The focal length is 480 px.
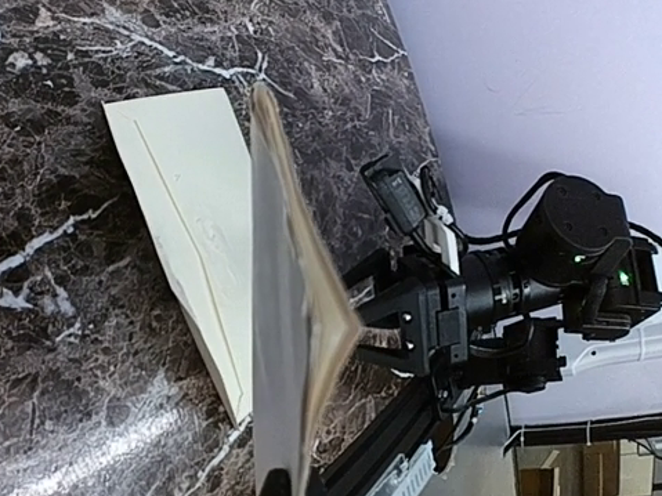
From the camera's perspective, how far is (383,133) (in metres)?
0.563

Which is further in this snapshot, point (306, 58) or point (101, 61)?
point (306, 58)

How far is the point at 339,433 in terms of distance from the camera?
384 millimetres

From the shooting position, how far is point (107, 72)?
0.255m

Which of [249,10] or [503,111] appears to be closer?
[249,10]

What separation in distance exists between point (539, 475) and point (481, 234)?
3.265 metres

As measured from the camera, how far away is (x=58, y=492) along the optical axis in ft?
0.613

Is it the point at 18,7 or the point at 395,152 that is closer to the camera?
the point at 18,7

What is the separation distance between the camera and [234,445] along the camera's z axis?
289 millimetres

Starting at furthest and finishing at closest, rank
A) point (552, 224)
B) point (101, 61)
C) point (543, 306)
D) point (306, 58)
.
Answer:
point (306, 58) → point (543, 306) → point (552, 224) → point (101, 61)

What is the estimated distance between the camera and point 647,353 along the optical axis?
450mm

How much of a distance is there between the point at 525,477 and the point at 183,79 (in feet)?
12.516

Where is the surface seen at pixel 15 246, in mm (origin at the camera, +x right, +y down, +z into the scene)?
(-153, 0, 196)

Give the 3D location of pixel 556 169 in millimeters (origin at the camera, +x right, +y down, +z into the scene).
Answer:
(358, -121, 688)

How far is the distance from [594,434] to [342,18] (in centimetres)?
78.3

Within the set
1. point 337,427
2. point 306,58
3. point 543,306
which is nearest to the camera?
point 543,306

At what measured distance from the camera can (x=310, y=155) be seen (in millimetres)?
421

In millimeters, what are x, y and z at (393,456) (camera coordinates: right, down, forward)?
(67, 213, 453)

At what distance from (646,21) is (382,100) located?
0.450 meters

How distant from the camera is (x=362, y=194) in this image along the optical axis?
0.490 m

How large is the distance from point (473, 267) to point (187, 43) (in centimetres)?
26.8

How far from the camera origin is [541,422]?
0.779m

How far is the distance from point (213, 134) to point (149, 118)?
55 millimetres
